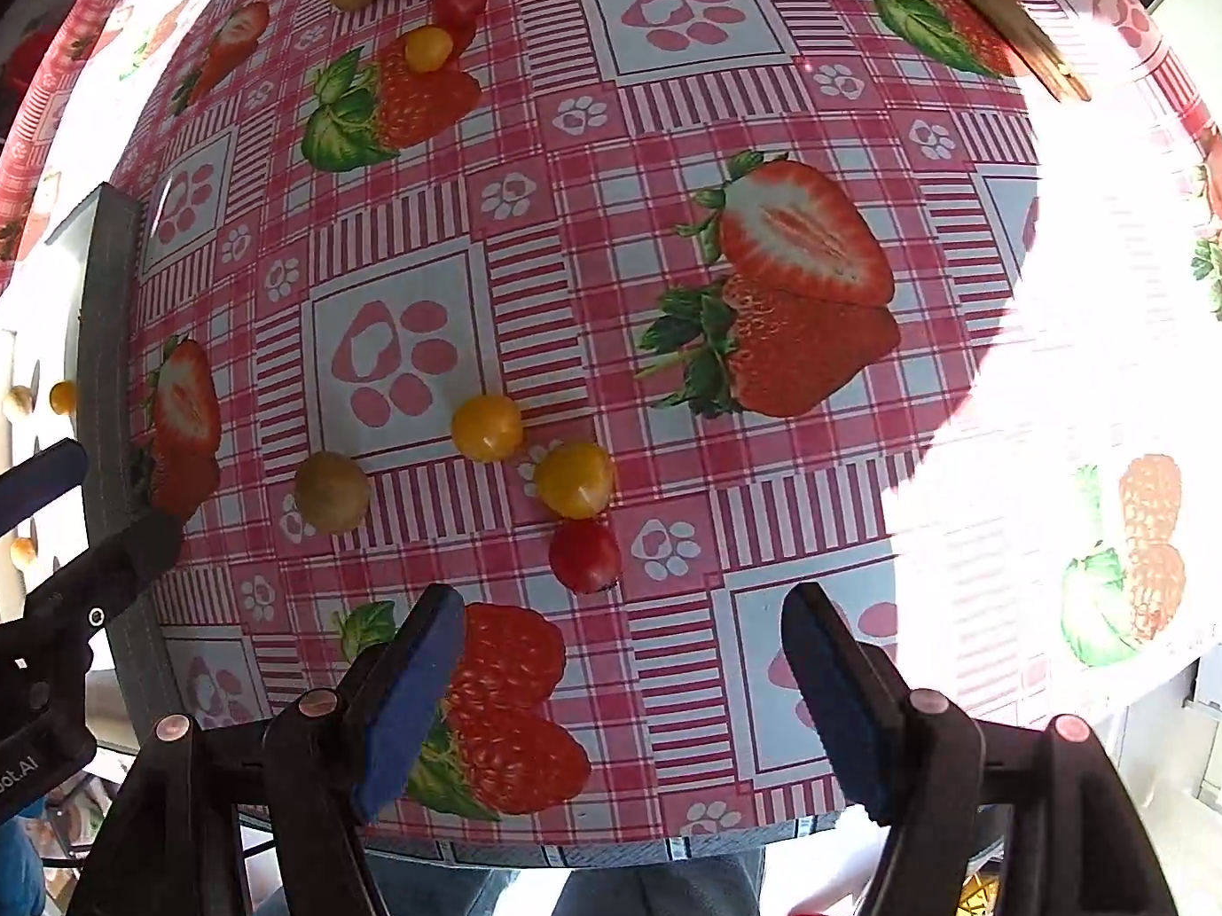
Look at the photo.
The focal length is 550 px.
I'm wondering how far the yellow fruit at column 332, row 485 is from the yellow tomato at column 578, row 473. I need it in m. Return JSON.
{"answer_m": 0.077}

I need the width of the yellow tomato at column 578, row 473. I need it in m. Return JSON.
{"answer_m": 0.022}

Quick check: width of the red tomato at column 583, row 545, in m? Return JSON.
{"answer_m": 0.019}

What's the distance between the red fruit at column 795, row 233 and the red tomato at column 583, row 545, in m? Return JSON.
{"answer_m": 0.116}

